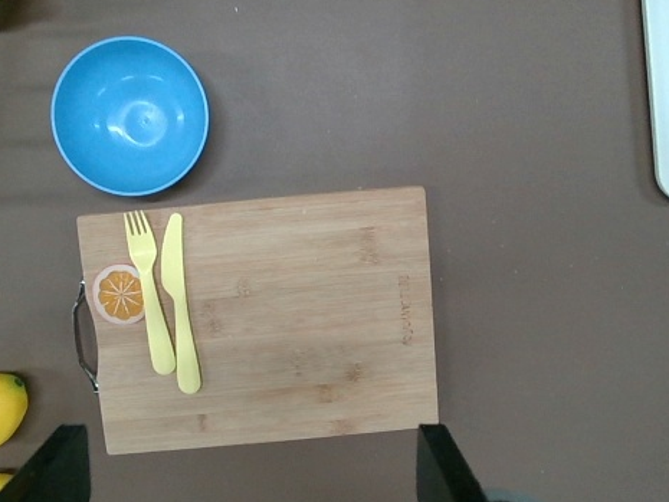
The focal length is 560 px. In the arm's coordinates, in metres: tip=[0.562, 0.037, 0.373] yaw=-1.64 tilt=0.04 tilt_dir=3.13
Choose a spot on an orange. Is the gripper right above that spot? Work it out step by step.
Orange: at (117, 288)
Spot straight below the gripper: (277, 242)
Offset right in the image ≈ -0.153 m
Offset up in the image ≈ -0.039 m
Image right, in the arm's axes = (cos(yaw), sin(yaw)) = (cos(-1.64), sin(-1.64)) = (-0.069, -0.998)
Image up, in the arm's axes = (-sin(yaw), cos(yaw)) = (0.998, -0.069)
Move = offset right * image right + offset up * image up = -0.153 * (-0.069, -0.998) + (-0.039) * (0.998, -0.069) = (-0.028, 0.155) m
Target = tip + move = (0.562, 0.037) + (-0.028, 0.155) = (0.534, 0.192) m
Distance to move = sqrt((-0.028)^2 + 0.155^2) = 0.158 m
Lined up (within 0.02 m)? 0.158 >= 0.02, so no
